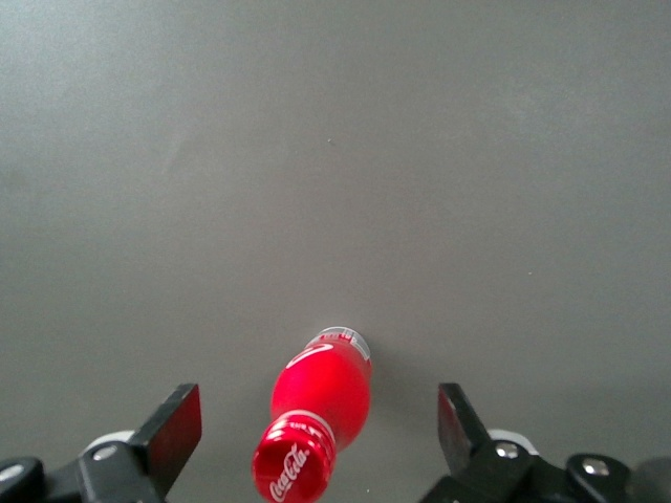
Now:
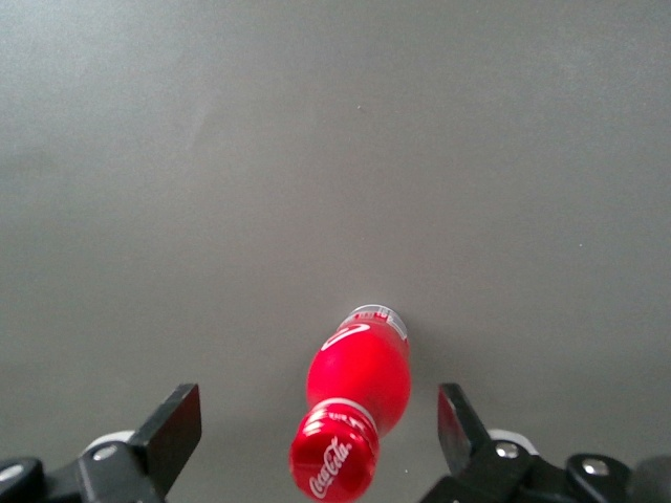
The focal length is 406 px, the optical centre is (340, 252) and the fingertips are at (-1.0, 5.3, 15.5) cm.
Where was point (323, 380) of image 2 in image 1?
[287, 394]
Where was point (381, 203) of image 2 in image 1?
[348, 230]
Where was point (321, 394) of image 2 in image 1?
[284, 407]
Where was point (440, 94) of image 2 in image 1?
[405, 132]
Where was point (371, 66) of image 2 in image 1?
[341, 103]
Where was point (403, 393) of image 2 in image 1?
[361, 409]
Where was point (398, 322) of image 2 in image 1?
[362, 343]
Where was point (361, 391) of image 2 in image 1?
[321, 404]
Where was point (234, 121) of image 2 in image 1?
[209, 148]
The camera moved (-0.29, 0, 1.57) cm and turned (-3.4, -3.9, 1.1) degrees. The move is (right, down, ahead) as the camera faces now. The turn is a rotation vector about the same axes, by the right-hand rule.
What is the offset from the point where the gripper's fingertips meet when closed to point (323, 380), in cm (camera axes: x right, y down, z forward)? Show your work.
In image 1: (287, 394)
Lens distortion: small, but the point shifts too little to triangulate reliably
Depth ≈ 15.5 cm
Right of the camera = (x − centre x) × depth ÷ focal length = (323 − 340) × 15.5 ÷ 406 = -0.6 cm
Down from the camera = (y − centre y) × depth ÷ focal length = (380 − 252) × 15.5 ÷ 406 = 4.9 cm
From the fingertips = (right, down, depth) − fingertips = (-0.6, 4.9, 15.5) − (-1.0, 5.3, 15.5) = (0.4, -0.4, 0.0) cm
If I closed now, would that point be between the fingertips? yes
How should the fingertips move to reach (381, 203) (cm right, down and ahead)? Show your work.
In image 1: (348, 230)
Lens distortion: small
Without the rotation = (348, 230) rotated by (3.4, 3.9, -1.1) degrees = (375, 205)
Parallax in x = 375 − 381 = -6 px, too small to triangulate
Depth ≈ 30.9 cm
Right of the camera = (x − centre x) × depth ÷ focal length = (381 − 340) × 30.9 ÷ 406 = 3.1 cm
Down from the camera = (y − centre y) × depth ÷ focal length = (203 − 252) × 30.9 ÷ 406 = -3.7 cm
From the fingertips = (right, down, depth) − fingertips = (3.1, -3.7, 30.9) − (-1.0, 5.3, 15.5) = (4.1, -9.0, 15.4) cm
If I closed now, would that point be between the fingertips? no
